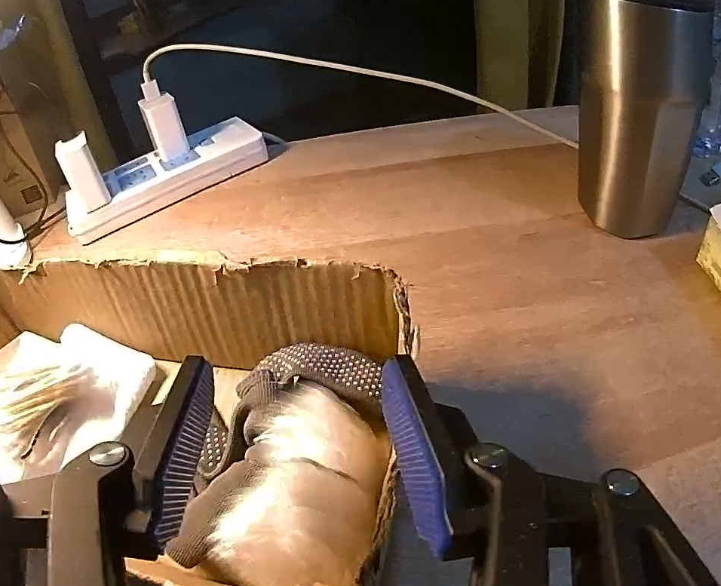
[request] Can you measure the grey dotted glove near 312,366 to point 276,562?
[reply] 3.5 in.
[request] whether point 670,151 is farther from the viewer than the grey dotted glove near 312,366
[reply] Yes.
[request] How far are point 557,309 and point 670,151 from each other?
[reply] 4.6 in.
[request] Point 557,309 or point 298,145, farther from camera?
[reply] Point 298,145.
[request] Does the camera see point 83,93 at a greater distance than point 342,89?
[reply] No.
